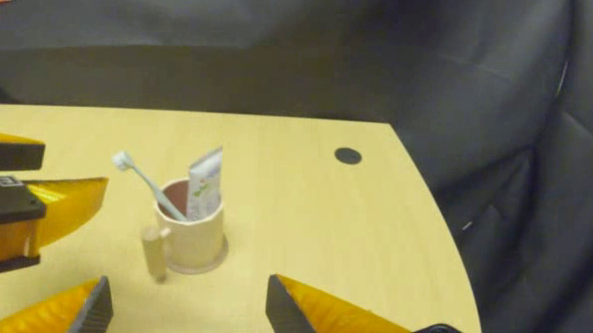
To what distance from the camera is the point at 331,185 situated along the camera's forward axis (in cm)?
51.5

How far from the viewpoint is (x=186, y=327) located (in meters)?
0.284

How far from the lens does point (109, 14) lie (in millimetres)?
512

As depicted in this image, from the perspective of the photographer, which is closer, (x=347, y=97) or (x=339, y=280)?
(x=339, y=280)

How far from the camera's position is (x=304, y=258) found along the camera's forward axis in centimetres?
39.0

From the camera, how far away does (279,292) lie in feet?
0.468

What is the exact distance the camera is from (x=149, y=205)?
41.9cm

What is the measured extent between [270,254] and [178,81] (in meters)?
0.458

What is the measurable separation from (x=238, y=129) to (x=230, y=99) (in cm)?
8.9

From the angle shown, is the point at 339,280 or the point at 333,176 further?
the point at 333,176

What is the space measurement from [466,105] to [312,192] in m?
0.481

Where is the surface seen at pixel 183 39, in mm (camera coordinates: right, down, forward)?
(-213, -290, 563)

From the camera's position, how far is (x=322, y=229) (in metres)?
0.435

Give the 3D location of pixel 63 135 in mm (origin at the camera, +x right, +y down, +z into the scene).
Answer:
(-463, -67, 516)

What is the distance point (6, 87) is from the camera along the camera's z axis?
1.765ft

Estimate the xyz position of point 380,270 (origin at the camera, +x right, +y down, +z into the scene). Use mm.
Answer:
(116, 148, 385)

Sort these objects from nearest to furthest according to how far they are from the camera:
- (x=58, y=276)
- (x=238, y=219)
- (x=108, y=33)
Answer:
(x=58, y=276), (x=238, y=219), (x=108, y=33)

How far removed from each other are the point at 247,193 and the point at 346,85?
352mm

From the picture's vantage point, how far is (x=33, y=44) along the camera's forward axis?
1.624 ft

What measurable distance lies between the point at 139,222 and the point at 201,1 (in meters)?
0.475

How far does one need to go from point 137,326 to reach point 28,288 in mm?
150

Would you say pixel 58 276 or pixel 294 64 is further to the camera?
pixel 294 64

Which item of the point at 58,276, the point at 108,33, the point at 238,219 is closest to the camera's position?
the point at 58,276
